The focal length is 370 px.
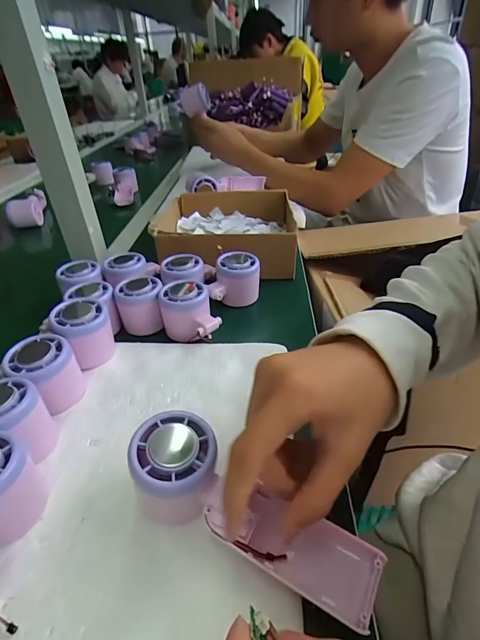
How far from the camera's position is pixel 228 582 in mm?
222

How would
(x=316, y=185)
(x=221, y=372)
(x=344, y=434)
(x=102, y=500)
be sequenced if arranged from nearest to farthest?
1. (x=344, y=434)
2. (x=102, y=500)
3. (x=221, y=372)
4. (x=316, y=185)

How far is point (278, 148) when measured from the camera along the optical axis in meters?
1.050

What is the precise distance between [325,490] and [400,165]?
705 millimetres

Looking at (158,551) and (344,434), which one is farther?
(158,551)

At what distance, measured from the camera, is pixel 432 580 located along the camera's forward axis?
0.286 meters

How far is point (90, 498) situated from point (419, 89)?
2.530 ft

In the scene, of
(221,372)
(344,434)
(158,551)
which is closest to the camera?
(344,434)

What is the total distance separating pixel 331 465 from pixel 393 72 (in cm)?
71.6

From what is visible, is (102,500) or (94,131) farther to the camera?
(94,131)

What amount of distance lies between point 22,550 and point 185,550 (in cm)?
10.9

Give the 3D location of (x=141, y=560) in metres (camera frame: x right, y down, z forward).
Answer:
(-0.061, 0.150, 0.228)

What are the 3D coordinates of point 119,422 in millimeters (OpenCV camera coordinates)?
(-105, 89, 320)

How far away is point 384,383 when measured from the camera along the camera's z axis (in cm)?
22.4

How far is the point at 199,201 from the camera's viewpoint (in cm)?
65.5

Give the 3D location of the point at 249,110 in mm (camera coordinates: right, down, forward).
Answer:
(30, -662, 1159)

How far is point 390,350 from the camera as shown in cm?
23.7

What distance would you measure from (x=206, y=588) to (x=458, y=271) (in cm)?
31.5

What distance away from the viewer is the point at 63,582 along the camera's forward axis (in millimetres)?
224

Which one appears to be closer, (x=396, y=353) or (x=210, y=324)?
(x=396, y=353)

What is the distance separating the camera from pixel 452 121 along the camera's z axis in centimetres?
69.0

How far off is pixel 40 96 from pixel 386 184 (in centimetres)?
63.8

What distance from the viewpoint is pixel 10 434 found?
0.255 meters
